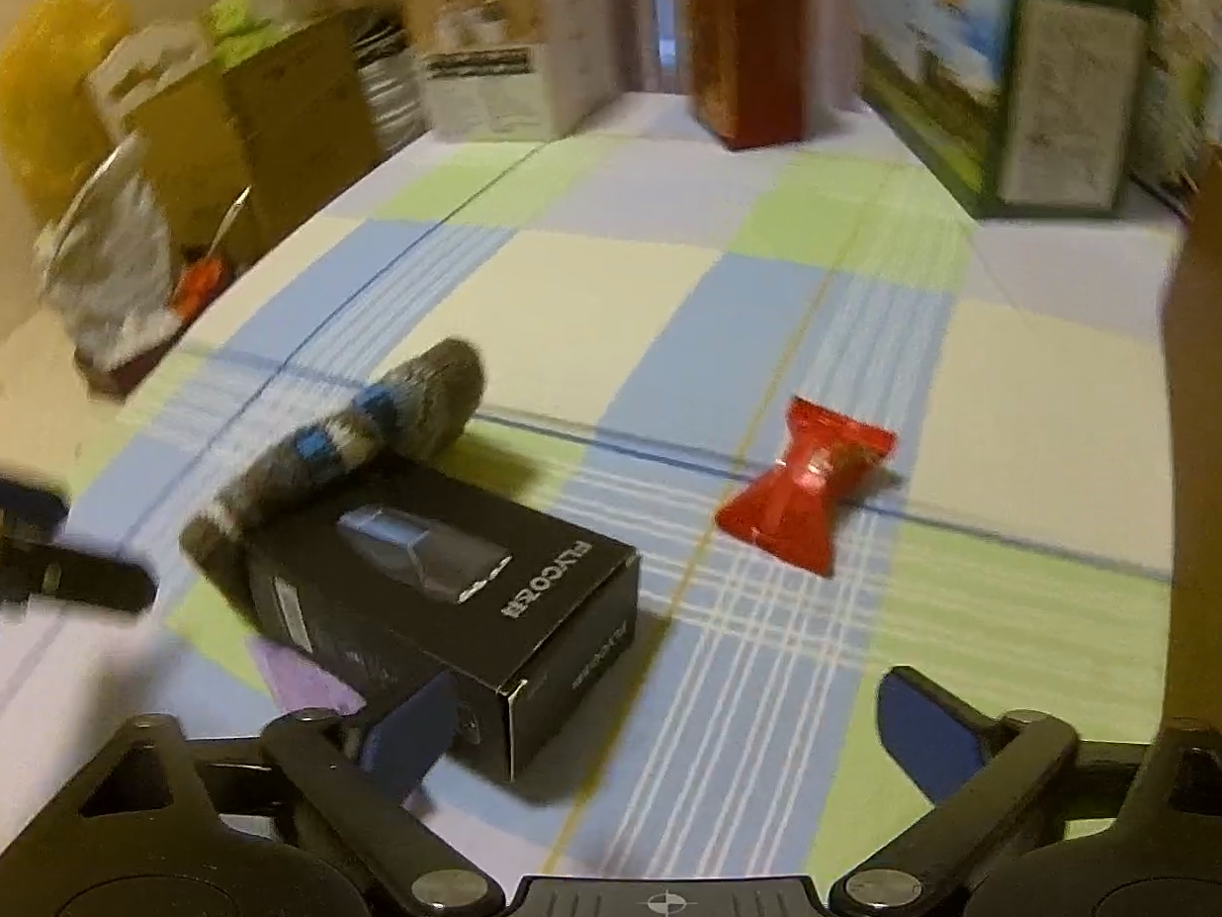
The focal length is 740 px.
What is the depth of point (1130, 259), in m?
0.41
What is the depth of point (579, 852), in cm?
21.5
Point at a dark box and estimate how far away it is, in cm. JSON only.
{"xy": [411, 574], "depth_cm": 22.5}
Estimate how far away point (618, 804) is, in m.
0.23
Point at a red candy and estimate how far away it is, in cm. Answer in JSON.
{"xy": [785, 511], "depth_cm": 28.3}
